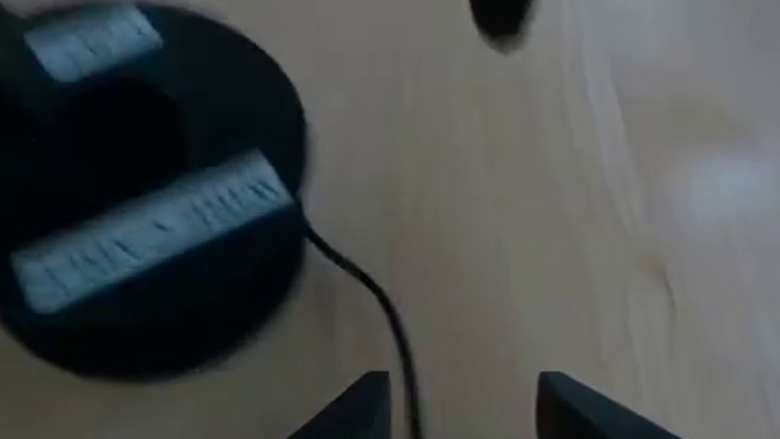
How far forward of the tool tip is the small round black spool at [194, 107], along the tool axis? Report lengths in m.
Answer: 0.017 meters
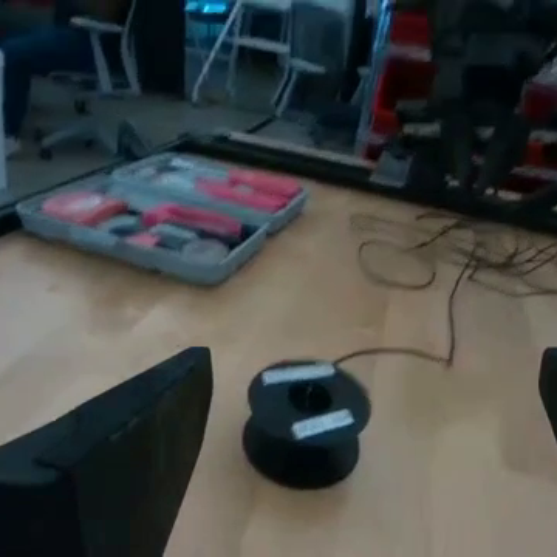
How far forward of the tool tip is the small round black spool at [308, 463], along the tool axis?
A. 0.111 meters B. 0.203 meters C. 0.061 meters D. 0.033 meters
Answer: A.
